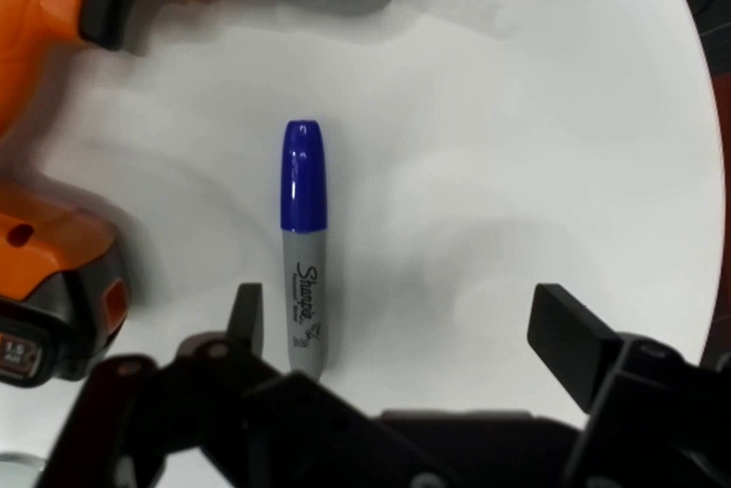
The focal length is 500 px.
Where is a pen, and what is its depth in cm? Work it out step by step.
Pixel: (304, 238)
Edges: (283, 250), (325, 250)
Size in the image = 325 − 283 = 42 px
Physical size ≈ 2.0 cm
Distance from the camera = focal length × physical size ÷ size in the image = 500 × 2.0 ÷ 42 = 23.8 cm
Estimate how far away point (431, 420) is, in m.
0.096
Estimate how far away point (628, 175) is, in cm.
23.7
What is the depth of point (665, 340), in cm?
26.3
